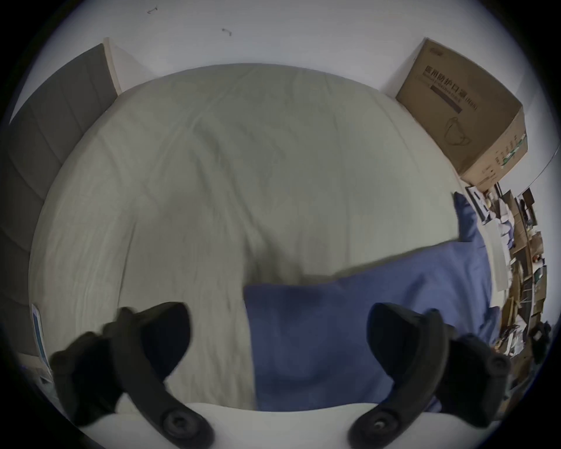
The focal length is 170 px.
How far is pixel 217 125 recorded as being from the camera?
0.788ft

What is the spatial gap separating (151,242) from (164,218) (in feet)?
0.105

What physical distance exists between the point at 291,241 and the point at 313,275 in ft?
0.139

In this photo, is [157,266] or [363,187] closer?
[157,266]

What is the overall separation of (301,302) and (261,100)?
1.250 feet

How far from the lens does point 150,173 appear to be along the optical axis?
0.184 meters

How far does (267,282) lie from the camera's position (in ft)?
0.490

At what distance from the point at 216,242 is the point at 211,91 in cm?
40.0

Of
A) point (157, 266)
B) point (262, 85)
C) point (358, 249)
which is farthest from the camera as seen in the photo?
point (262, 85)

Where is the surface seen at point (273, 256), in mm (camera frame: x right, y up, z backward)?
(-8, -30, -161)

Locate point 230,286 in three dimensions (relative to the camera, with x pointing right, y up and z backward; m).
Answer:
(-0.047, -0.057, -0.144)

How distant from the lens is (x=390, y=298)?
15.2 cm

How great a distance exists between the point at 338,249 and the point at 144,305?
219 mm

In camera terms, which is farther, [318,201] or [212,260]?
[318,201]

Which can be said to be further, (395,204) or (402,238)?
(395,204)

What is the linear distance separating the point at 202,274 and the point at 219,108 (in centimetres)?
31.2

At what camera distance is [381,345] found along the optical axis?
0.194 feet

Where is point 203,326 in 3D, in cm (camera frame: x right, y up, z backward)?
(-7.1, -9.3, -12.4)

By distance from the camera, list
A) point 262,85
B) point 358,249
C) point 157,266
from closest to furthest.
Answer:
point 157,266 → point 358,249 → point 262,85

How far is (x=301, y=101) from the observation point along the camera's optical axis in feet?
1.038

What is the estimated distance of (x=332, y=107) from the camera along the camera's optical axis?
330mm

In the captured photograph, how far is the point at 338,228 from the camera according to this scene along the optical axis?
7.27 inches

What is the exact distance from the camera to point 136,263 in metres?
0.135
